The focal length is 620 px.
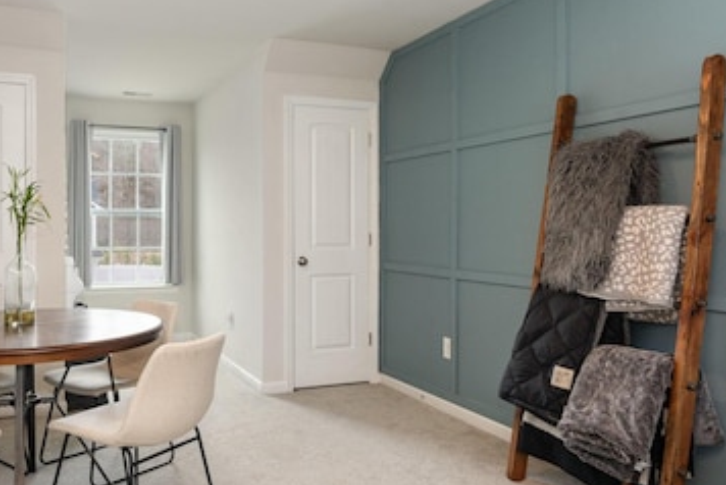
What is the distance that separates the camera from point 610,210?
2611 millimetres

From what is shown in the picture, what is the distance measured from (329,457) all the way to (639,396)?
1431 millimetres

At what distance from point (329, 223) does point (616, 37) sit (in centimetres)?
214

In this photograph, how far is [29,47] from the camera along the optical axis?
11.0ft

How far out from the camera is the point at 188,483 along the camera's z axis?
8.67ft

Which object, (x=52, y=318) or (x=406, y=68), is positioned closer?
(x=52, y=318)

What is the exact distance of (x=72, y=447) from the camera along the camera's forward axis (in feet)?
9.89

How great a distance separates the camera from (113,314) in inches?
104

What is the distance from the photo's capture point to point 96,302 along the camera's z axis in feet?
18.1

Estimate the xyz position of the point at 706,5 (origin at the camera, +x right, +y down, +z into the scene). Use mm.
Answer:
(1272, -898, 2492)

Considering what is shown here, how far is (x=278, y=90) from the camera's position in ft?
13.6

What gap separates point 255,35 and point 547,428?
9.26 feet

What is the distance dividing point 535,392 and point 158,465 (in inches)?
67.8

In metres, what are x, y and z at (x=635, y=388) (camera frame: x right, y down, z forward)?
(0.96, 0.52, 2.38)

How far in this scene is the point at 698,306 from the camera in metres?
2.33

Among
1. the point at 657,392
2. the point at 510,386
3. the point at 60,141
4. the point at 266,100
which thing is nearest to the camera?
the point at 657,392

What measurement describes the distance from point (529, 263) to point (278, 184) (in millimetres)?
1745

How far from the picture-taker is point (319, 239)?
14.1 ft

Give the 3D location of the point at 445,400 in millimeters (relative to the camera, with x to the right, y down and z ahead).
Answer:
(478, 959, 3872)

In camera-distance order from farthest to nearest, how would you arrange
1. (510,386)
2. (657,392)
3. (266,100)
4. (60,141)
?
(266,100) → (60,141) → (510,386) → (657,392)

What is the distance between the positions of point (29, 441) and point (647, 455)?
260 cm

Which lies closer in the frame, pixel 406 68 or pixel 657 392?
pixel 657 392

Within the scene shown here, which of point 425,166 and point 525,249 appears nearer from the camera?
point 525,249
